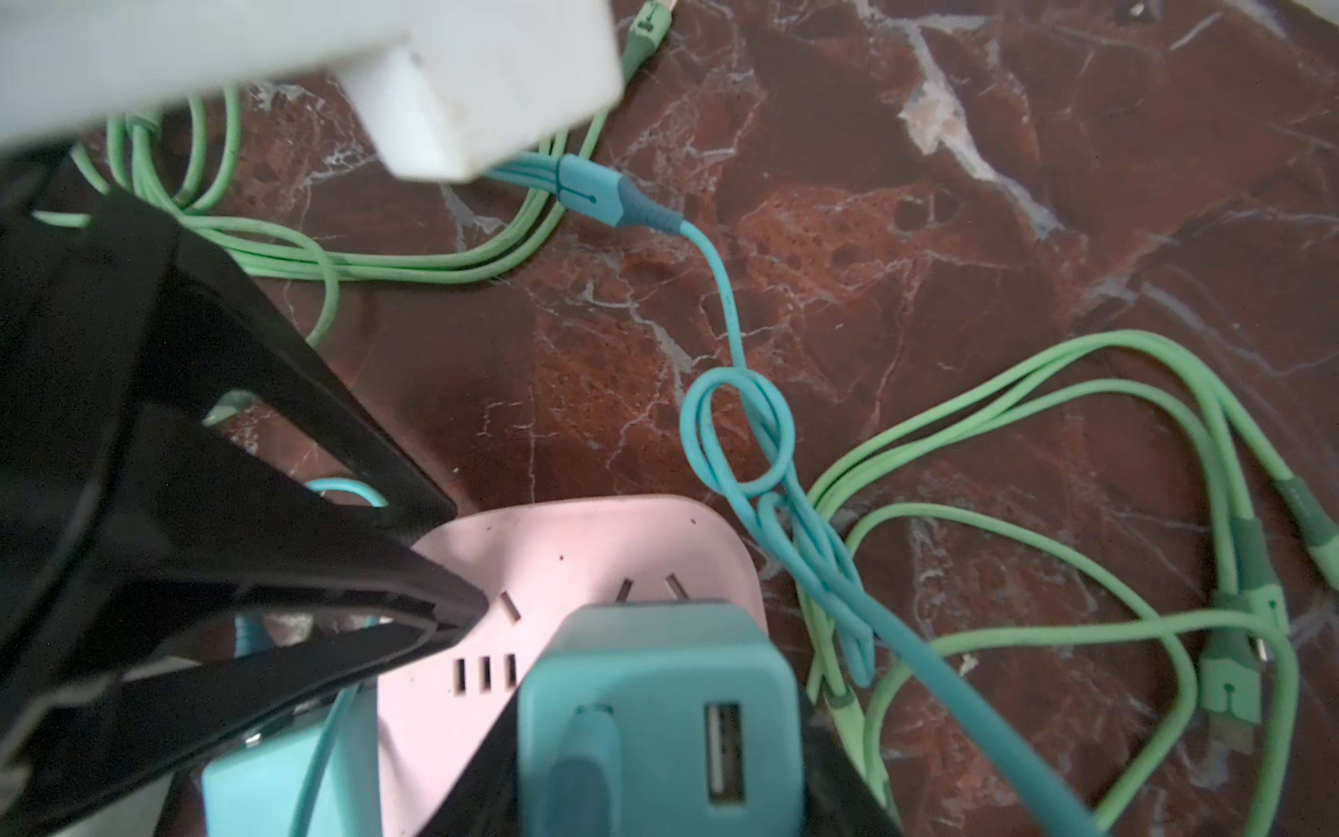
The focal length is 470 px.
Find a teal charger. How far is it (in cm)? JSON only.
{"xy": [657, 710], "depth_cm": 6.6}
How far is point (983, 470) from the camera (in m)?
0.15
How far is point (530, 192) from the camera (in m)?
0.16
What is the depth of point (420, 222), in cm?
16.4
